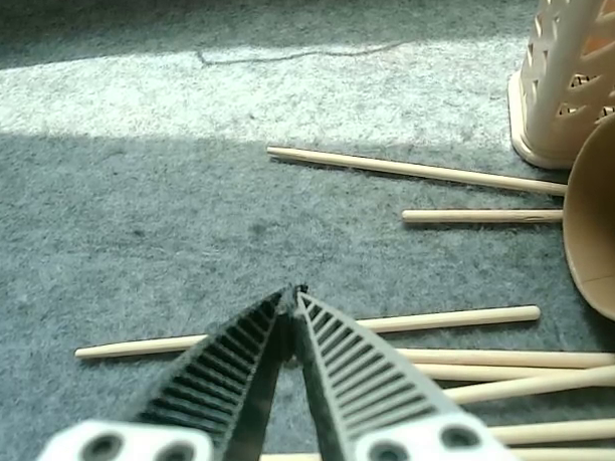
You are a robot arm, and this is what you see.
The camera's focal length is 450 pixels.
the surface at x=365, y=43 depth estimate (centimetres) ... 29
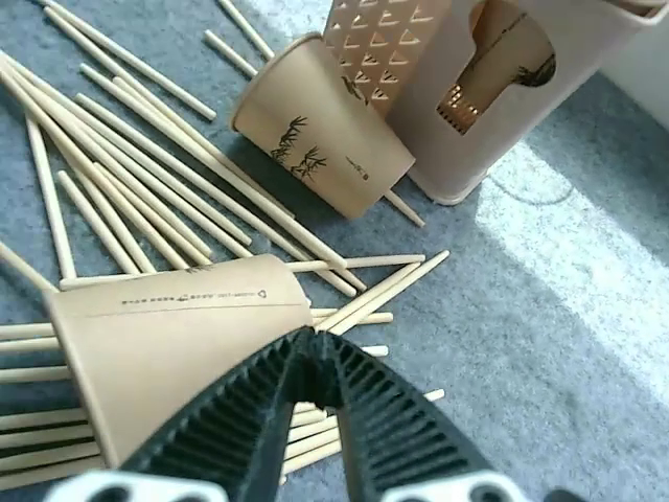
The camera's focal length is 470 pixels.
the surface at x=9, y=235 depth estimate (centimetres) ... 23
